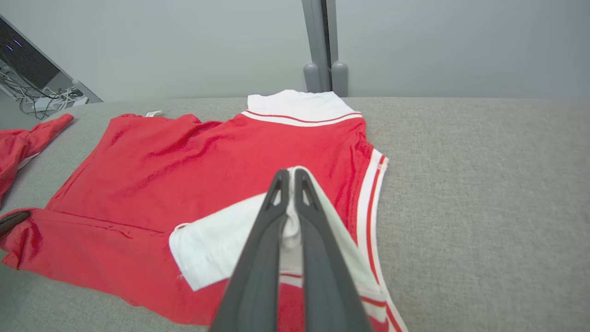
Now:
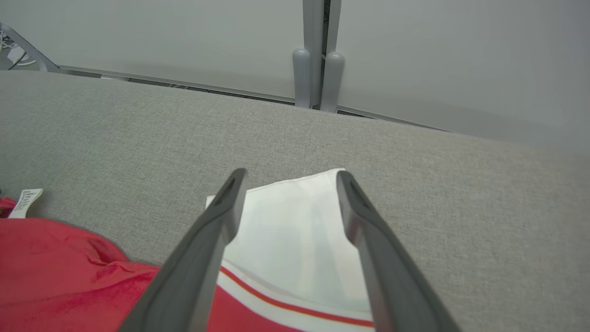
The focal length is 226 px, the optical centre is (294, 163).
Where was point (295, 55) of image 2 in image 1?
[305, 69]
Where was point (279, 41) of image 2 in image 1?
[291, 60]
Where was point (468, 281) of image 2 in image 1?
[451, 189]
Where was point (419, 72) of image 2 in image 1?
[414, 66]
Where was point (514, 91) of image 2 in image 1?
[507, 69]
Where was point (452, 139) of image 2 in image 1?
[434, 98]
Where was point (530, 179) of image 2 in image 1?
[505, 116]
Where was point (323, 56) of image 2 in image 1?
[329, 68]
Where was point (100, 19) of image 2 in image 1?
[149, 64]
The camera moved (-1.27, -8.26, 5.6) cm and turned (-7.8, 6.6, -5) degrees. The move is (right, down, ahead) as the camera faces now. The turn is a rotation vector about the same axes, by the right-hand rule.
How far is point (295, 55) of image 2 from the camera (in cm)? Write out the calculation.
Match in image 1: (305, 69)
Lens distortion: small
Without the rotation = (305, 69) rotated by (7.8, -6.6, 5) degrees = (289, 31)
Disparity in y = 31 - 55 = -24 px
Pixels from centre = 31 - 163 = -132 px
Depth = (focal length · move down - pixels from centre · move ahead) / disparity = (226 · (-8.26) - (-132) · 5.6) / (-24) = (-1866.76 - (-739.2)) / (-24) = -1127.56 / (-24) = 47.0 cm
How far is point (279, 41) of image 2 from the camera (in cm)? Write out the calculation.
Match in image 1: (291, 60)
Lens distortion: small
Without the rotation = (291, 60) rotated by (7.8, -6.6, 5) degrees = (275, 18)
Disparity in y = 18 - 41 = -23 px
Pixels from centre = 18 - 163 = -145 px
Depth = (focal length · move down - pixels from centre · move ahead) / disparity = (226 · (-8.26) - (-145) · 5.6) / (-23) = (-1866.76 - (-812)) / (-23) = -1054.76 / (-23) = 45.9 cm
